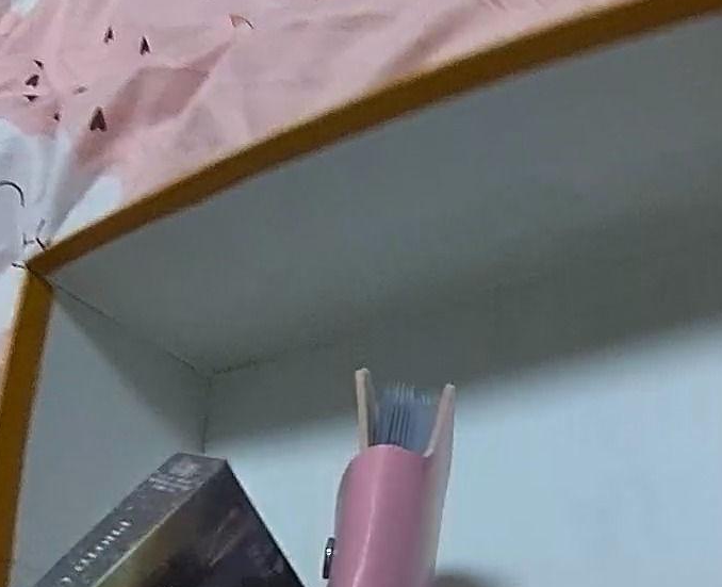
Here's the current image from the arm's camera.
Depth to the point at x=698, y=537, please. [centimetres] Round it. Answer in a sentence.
Along the camera's viewing axis, the point at x=698, y=537 is 23 cm out.
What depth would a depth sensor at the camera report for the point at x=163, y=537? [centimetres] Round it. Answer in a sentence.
In camera coordinates, the point at x=163, y=537 has a depth of 18 cm.
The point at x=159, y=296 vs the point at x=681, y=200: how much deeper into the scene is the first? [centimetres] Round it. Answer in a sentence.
From the camera, the point at x=159, y=296 is more distant than the point at x=681, y=200 by 5 cm.
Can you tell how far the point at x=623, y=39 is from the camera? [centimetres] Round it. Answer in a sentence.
The distance between the lens and the point at x=623, y=39 is 21 cm.
